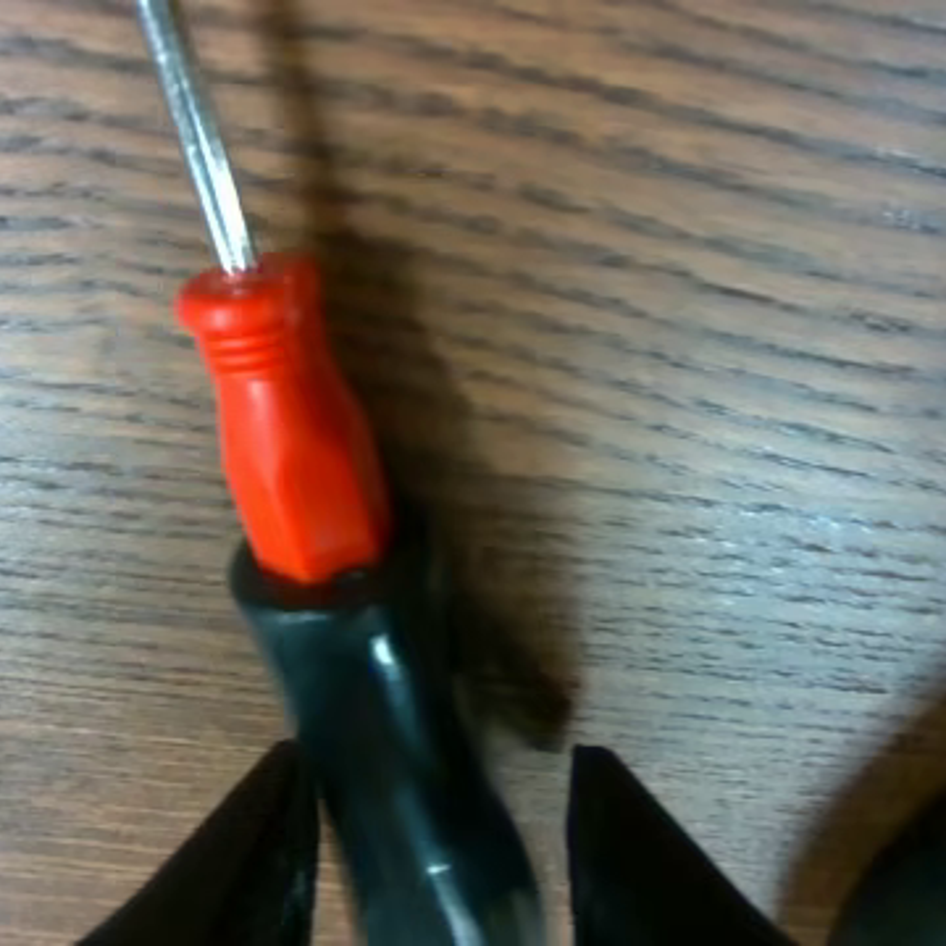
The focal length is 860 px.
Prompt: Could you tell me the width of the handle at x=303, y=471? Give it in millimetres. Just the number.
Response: 11

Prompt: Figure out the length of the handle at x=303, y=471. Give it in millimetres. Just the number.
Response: 26

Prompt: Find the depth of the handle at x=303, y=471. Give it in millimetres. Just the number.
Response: 67

